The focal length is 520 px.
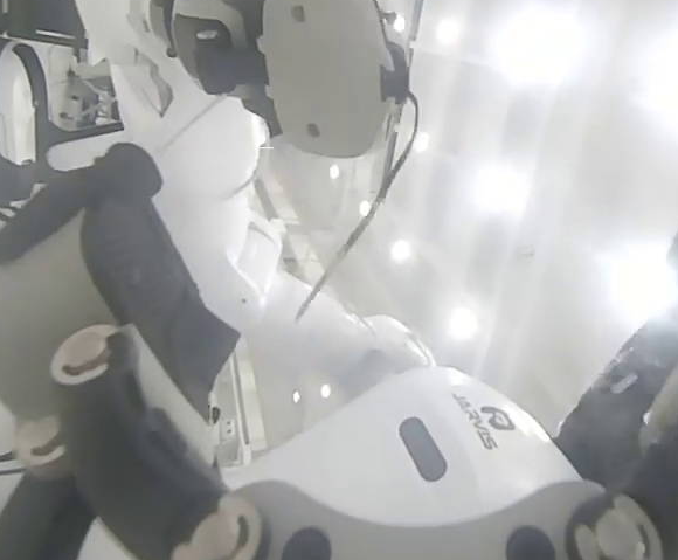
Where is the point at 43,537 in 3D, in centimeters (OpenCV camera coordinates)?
(-4.1, 3.6, 9.5)

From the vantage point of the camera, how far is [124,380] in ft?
0.301

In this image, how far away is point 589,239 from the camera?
327.7 centimetres

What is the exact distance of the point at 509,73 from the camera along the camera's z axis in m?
4.001

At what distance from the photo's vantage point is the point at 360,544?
7.5 centimetres

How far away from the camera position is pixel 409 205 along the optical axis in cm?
604.9

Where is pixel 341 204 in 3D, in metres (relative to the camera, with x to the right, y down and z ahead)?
(0.109, -0.997, 6.465)

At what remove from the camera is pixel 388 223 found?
632.7 centimetres

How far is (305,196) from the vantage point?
6.798m

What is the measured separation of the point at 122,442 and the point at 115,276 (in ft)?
0.104

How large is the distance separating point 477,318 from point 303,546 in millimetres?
4654

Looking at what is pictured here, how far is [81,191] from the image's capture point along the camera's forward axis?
0.365ft

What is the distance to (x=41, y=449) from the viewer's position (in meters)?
0.097

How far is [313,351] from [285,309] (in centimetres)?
6.1

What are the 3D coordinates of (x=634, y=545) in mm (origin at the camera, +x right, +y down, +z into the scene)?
(38, 32, 67)
